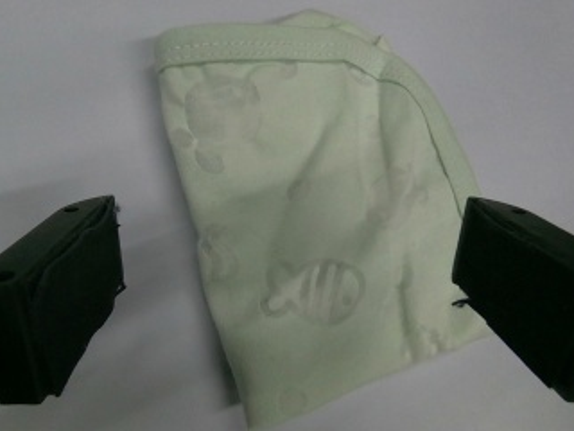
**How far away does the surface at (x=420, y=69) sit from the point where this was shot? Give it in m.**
0.18 meters or so.

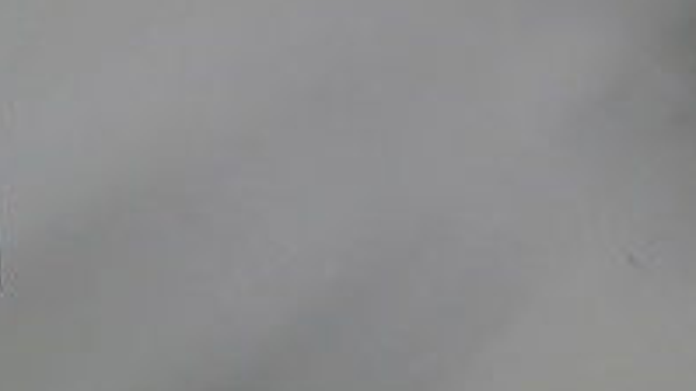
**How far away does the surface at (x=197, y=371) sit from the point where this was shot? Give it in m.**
0.21 meters or so.

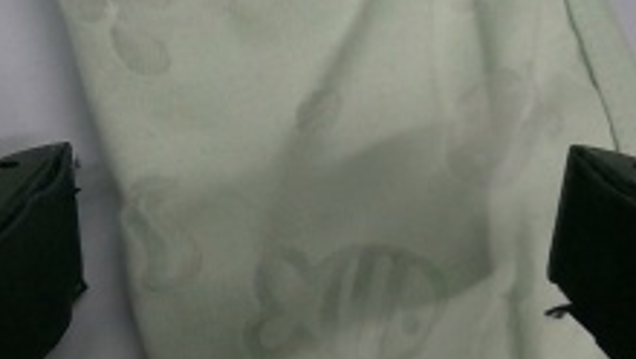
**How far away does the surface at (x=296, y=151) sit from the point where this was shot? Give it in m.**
0.10 meters or so.

